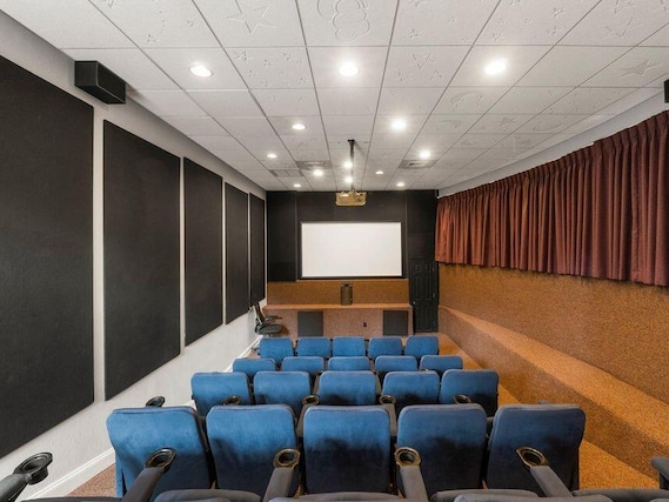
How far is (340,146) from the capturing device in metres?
4.13

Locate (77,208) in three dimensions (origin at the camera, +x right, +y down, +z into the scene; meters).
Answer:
(-2.05, -0.34, 2.47)

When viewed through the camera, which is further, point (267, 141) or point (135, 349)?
point (267, 141)

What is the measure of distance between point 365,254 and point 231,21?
6.32m

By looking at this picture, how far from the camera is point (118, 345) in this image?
285 centimetres

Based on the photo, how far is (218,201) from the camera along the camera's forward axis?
499 centimetres

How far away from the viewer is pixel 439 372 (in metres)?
3.44

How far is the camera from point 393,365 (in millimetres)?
3380

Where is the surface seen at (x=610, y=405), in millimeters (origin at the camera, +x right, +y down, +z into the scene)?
(2530, 1408, 2555)

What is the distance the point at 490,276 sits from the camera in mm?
5560

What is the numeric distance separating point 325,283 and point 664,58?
672cm

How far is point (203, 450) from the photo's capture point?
1870 mm

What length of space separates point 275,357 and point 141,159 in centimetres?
304

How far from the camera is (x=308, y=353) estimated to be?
4342 millimetres

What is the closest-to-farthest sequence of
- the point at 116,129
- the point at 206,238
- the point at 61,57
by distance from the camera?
the point at 61,57 < the point at 116,129 < the point at 206,238

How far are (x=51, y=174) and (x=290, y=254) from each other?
5.72 meters

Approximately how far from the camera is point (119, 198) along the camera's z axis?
2.90 m

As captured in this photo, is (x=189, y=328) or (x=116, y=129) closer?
(x=116, y=129)

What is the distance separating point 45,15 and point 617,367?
561 centimetres

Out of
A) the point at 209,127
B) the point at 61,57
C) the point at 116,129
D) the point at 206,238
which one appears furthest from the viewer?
the point at 206,238

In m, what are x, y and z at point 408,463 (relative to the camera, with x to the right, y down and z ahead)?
(0.35, 0.98, 1.34)

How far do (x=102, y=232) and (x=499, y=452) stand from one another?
353 centimetres
